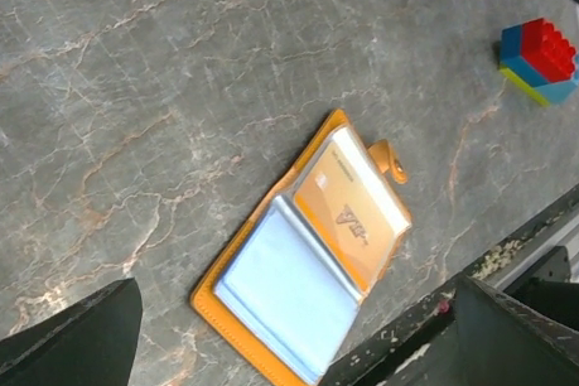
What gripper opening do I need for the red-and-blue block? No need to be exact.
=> around 2 inches
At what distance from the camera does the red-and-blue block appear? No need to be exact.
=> around 19 inches
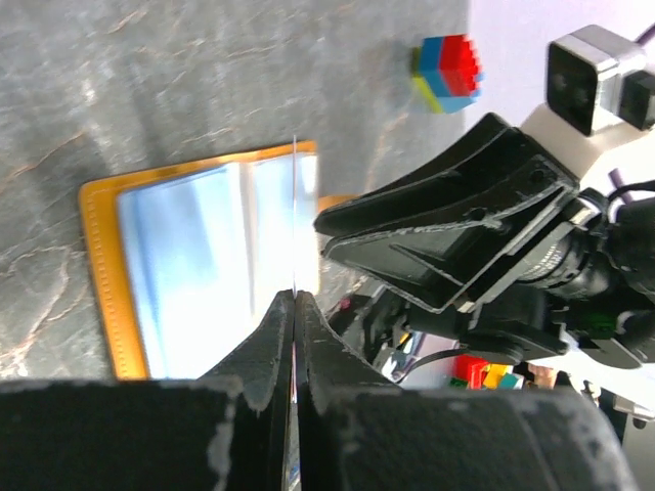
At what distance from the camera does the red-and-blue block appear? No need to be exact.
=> around 16 inches
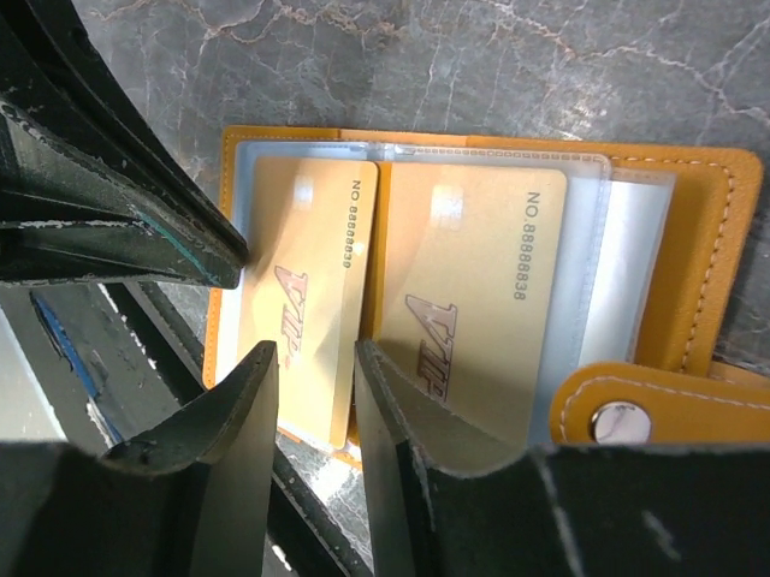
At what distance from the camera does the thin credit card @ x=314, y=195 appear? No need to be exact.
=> around 6 inches
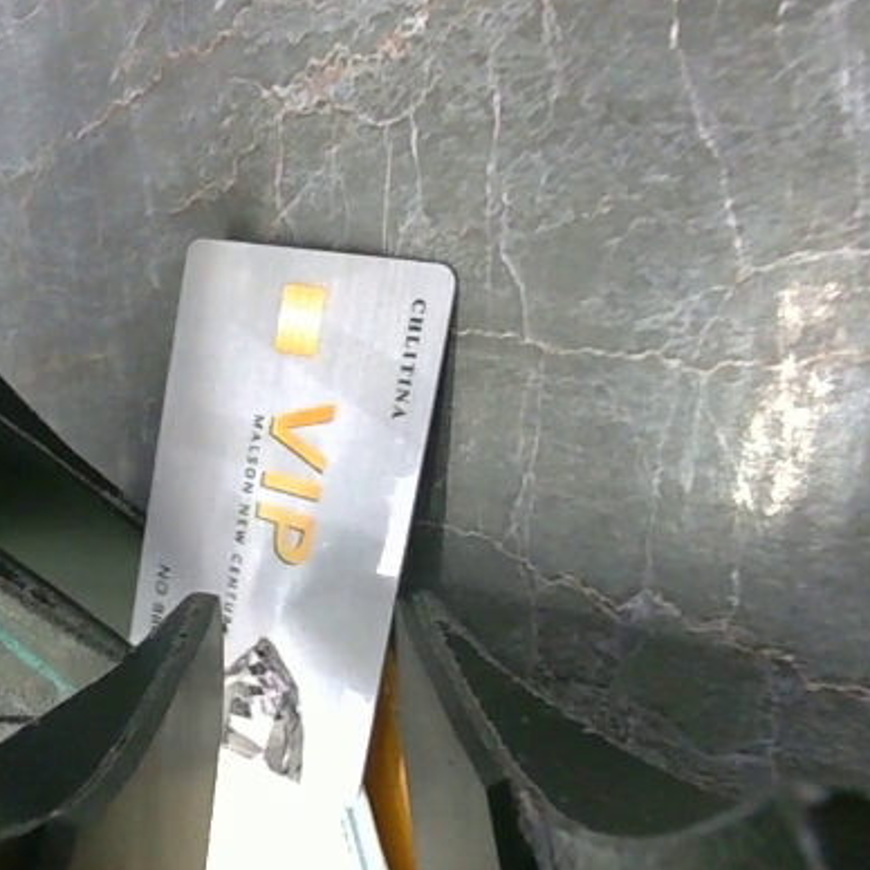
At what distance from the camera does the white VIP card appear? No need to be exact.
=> around 6 inches
